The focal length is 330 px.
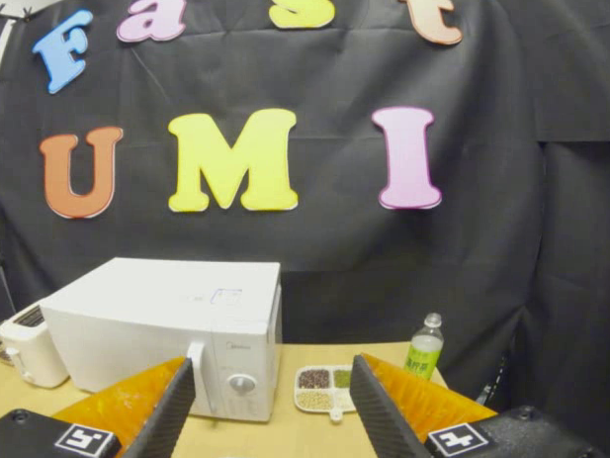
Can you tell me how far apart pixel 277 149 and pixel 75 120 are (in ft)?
2.173

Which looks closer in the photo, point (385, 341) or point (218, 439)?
point (218, 439)

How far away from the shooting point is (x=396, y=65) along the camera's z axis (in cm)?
76.5

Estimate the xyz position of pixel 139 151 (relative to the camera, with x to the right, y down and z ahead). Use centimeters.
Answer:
(-46.2, -25.5, 79.3)

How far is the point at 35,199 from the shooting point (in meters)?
0.793

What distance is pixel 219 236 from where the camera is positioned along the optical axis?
0.849 metres

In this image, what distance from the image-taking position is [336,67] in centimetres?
78.0

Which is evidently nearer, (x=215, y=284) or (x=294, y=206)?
(x=215, y=284)

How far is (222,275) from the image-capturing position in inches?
24.43

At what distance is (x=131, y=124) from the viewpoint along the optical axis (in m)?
0.772

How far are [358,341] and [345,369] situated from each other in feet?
0.870

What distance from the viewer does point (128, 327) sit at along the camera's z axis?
410 mm

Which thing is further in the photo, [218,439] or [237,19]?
[237,19]

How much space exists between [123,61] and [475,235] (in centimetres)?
120.1

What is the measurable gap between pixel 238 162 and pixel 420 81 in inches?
22.87

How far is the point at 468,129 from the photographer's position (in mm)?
783

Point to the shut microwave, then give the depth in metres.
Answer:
[179,330], 0.411 metres

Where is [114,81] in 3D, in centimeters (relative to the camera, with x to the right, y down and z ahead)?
(-55.6, -52.0, 73.6)
